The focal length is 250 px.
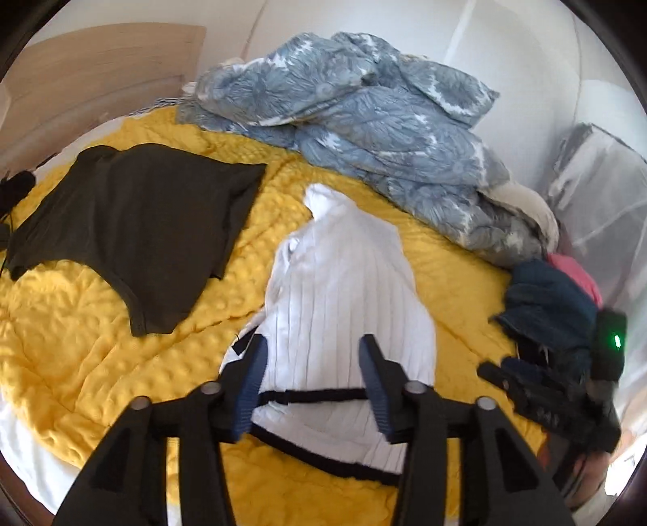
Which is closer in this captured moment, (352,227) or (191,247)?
(191,247)

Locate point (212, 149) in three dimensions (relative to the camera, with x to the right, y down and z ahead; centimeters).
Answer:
(-22.0, -27.6, 44.9)

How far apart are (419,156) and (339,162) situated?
18.6 centimetres

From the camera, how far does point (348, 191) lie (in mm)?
518

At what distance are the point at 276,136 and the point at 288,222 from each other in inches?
12.48

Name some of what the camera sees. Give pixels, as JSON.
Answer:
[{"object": "bumpy yellow blanket", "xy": [81, 344]}, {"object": "translucent plastic cover", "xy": [599, 194]}]

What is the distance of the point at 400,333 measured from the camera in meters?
0.214

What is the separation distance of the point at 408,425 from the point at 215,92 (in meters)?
0.508

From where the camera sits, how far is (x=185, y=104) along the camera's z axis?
0.489 meters

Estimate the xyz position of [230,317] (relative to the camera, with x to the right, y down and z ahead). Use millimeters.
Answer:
(-84, 40, 237)

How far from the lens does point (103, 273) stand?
0.200m

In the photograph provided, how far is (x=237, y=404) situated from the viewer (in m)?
0.069

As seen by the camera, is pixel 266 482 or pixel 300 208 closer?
pixel 266 482

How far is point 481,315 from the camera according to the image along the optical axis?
1.279 ft

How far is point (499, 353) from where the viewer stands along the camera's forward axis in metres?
0.338

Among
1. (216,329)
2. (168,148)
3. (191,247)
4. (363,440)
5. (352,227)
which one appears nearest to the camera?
(363,440)

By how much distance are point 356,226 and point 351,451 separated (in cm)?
24.2

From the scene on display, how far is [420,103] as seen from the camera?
1.443 feet
